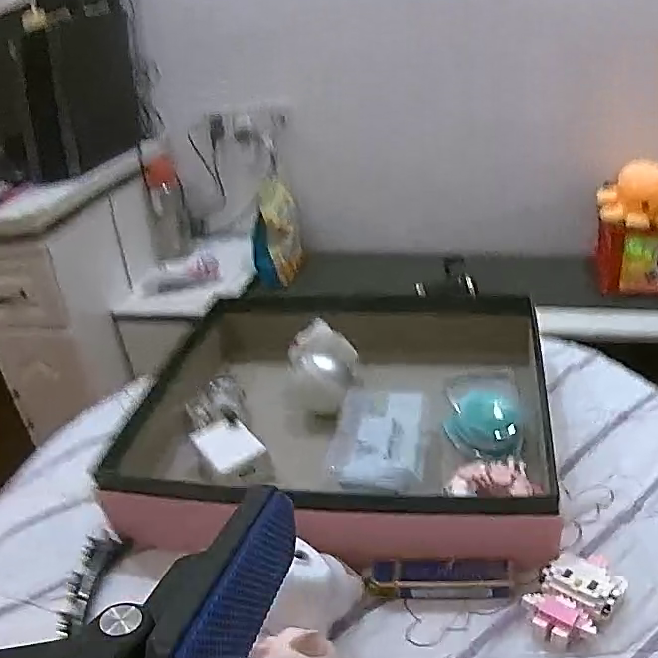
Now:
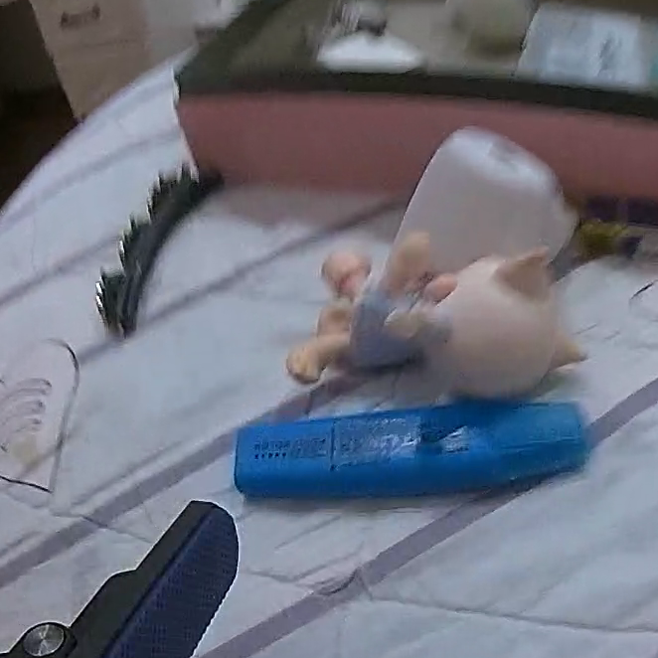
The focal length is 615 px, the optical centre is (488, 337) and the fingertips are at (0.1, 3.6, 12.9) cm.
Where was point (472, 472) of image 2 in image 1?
out of view
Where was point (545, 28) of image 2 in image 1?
[354, 408]
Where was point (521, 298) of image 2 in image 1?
[308, 656]
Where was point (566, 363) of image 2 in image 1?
out of view
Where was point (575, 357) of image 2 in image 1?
out of view
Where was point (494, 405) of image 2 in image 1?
out of view
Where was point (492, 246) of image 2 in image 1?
[295, 617]
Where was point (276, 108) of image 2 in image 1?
[163, 502]
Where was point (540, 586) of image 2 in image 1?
out of view
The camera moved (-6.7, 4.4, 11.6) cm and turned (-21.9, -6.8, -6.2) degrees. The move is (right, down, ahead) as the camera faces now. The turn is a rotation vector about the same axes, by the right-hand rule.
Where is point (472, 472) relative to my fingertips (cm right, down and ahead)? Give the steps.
Match in image 1: out of view, so can't triangulate
Depth ≈ 16.4 cm
Right of the camera = (x − centre x) × depth ÷ focal length = (472 − 488) × 16.4 ÷ 615 = -0.4 cm
Down from the camera = (y − centre y) × depth ÷ focal length = (472 − 337) × 16.4 ÷ 615 = 3.6 cm
From the fingertips = (right, down, depth) − fingertips = (-0.4, 3.6, 16.4) − (0.1, 3.6, 12.9) = (-0.5, 0.0, 3.5) cm
Would closing now pinch that exact spot? no
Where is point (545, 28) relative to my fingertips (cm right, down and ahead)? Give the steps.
Match in image 1: (354, 408)
Lens distortion: too large to triangulate
Depth ≈ 27.7 cm
Right of the camera ≈ 2.8 cm
Down from the camera ≈ -15.3 cm
From the fingertips = (right, down, depth) − fingertips = (2.8, -15.3, 27.7) − (0.1, 3.6, 12.9) = (2.7, -18.9, 14.8) cm
Would closing now pinch that exact spot? no
